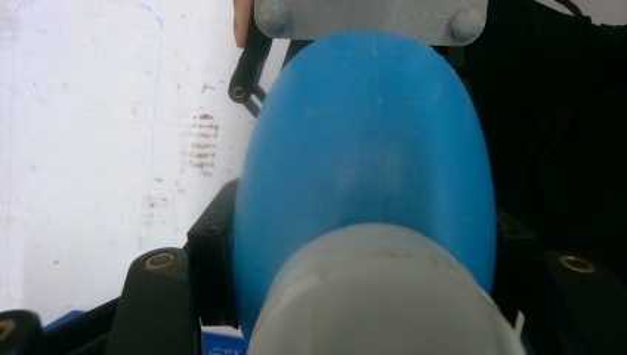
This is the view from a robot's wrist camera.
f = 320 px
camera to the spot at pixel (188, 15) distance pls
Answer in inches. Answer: 14.3in
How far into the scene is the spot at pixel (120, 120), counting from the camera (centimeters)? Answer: 37.8cm
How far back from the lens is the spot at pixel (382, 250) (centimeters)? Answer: 5.3cm
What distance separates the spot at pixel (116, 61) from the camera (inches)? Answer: 14.7in
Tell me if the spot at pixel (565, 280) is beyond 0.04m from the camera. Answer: yes
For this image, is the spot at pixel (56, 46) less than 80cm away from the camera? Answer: yes
